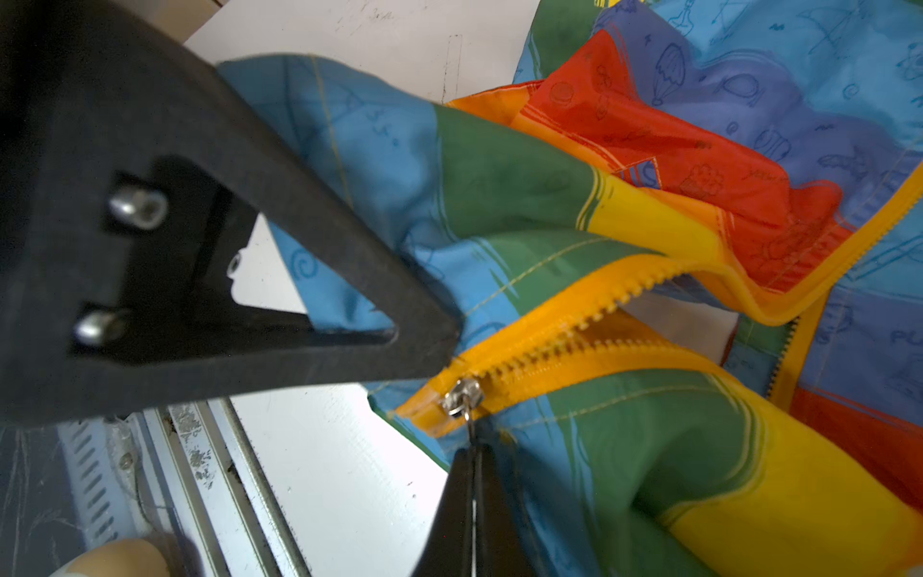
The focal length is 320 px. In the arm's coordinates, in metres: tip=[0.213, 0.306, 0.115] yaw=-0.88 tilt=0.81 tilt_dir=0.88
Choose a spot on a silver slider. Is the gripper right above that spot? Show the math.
Silver slider: pixel (461, 398)
Spot straight below the gripper: (501, 429)
Error right in the picture: about 0.000 m
Error up in the picture: about 0.018 m
Picture right, in the arm's axes = (cos(yaw), sin(yaw)) = (cos(-0.88), sin(-0.88)) = (0.637, -0.771)
Picture up, in the arm's axes = (-sin(yaw), cos(yaw)) = (0.771, 0.637)
Move = error right * picture right + error up * picture up = 0.000 * (0.637, -0.771) + 0.018 * (0.771, 0.637) = (0.014, 0.011) m
Goal = tip + move = (0.213, 0.306) + (0.014, 0.011) = (0.227, 0.317) m
Length of the move = sqrt(0.014^2 + 0.011^2) = 0.018 m
Lined up (within 0.02 m)? 0.018 < 0.02, so yes
